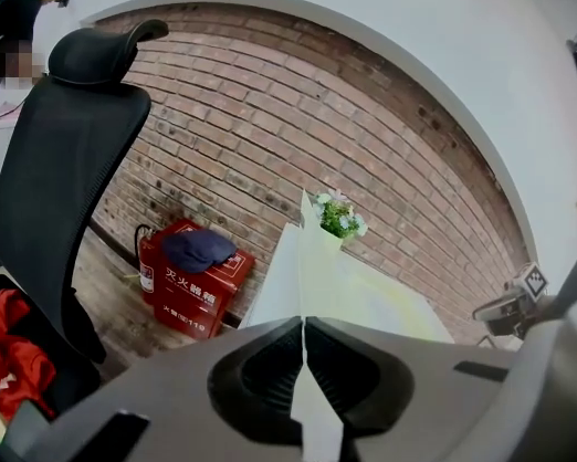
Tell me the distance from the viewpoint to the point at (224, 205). 0.657 m
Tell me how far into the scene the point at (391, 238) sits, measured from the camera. 0.624 m
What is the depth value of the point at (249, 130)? 0.551 m
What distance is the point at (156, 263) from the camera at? 0.549 m
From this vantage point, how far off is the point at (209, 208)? 0.670 m
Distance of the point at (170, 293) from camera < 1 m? yes
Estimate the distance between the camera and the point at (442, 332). 0.446 m
